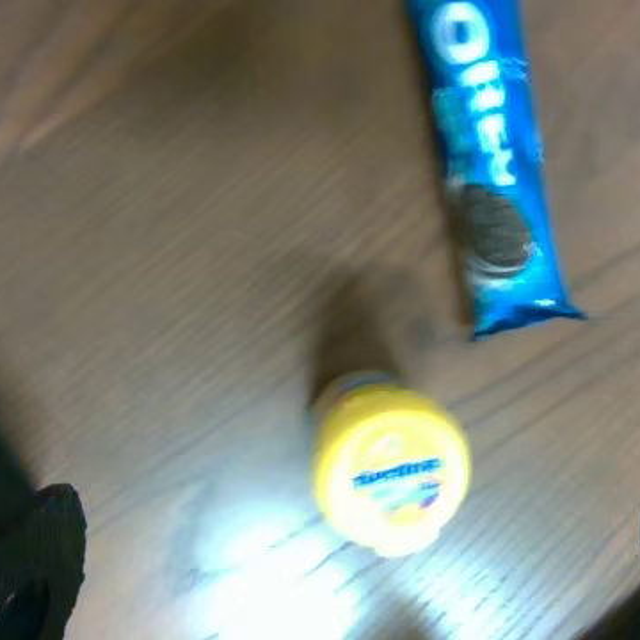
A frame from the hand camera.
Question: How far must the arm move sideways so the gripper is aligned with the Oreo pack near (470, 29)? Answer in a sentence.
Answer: The left-right offset of the Oreo pack with respect to the end effector is 2.0 inches right.

